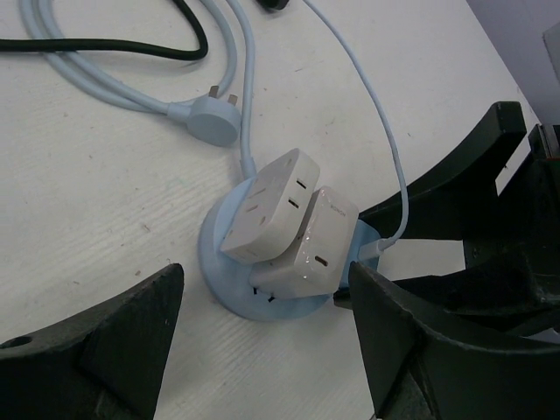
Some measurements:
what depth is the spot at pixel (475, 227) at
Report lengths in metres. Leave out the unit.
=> 0.201
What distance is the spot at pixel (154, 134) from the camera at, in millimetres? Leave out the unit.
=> 239
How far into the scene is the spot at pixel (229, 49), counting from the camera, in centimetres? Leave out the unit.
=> 28.7
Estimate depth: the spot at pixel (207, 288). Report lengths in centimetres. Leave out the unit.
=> 22.7
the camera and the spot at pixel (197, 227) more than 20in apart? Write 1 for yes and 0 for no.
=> 0
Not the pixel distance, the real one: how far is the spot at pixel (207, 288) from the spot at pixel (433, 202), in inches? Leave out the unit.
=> 5.9
